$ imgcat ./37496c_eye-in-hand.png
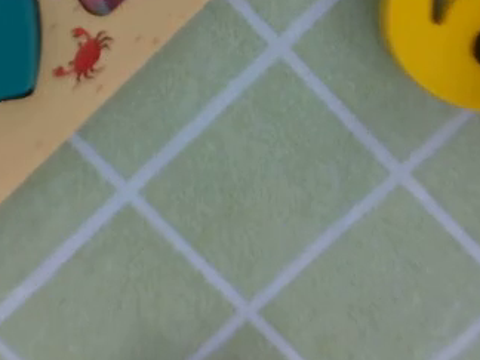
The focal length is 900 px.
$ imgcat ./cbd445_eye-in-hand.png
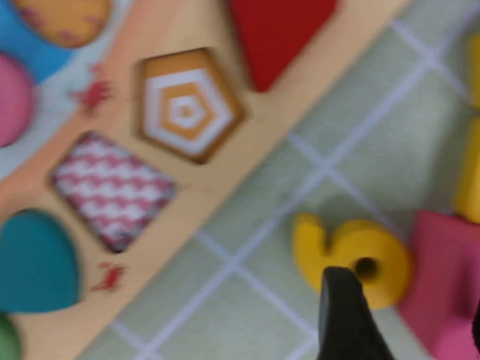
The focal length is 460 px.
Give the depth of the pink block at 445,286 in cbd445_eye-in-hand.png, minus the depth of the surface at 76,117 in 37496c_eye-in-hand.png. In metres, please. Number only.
-0.067
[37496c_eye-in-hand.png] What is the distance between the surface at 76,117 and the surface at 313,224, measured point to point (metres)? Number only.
0.059
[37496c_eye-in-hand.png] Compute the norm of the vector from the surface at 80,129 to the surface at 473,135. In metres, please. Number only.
0.088
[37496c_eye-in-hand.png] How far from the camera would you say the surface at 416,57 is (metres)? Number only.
0.186
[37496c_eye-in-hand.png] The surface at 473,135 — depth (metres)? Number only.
0.202
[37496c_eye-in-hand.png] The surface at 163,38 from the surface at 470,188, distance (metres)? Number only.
0.077
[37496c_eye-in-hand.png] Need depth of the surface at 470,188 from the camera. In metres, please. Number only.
0.205
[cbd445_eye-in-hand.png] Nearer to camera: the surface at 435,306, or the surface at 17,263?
surface at 435,306
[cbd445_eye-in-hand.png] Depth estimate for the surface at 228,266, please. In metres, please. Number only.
0.163
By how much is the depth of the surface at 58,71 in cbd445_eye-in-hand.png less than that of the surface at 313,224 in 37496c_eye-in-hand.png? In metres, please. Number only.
0.061
